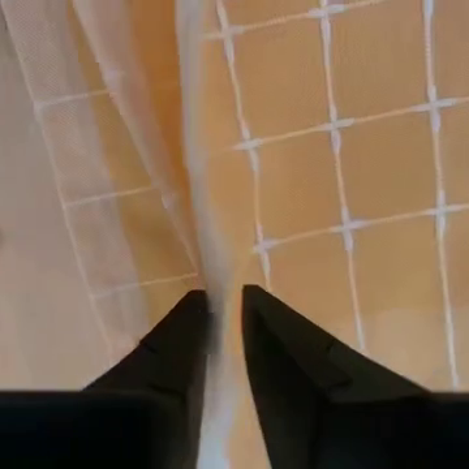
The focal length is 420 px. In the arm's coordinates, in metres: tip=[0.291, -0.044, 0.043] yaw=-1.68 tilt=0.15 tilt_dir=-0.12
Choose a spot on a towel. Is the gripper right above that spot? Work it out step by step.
Towel: pixel (206, 254)
Spot straight below the gripper: (214, 269)
Offset right in the image ≈ -0.004 m
Offset up in the image ≈ 0.006 m
Image right, in the arm's axes = (cos(yaw), sin(yaw)) = (cos(-1.68), sin(-1.68)) = (-0.109, -0.994)
Image up, in the arm's axes = (-sin(yaw), cos(yaw)) = (0.994, -0.109)
Move = offset right × image right + offset up × image up = -0.004 × (-0.109, -0.994) + 0.006 × (0.994, -0.109) = (0.006, 0.003) m
Target = tip + move = (0.291, -0.044) + (0.006, 0.003) = (0.297, -0.041) m
Distance to move = √(0.006² + 0.003²) = 0.007 m
Lined up (within 0.02 m)? 0.007 < 0.02, so yes
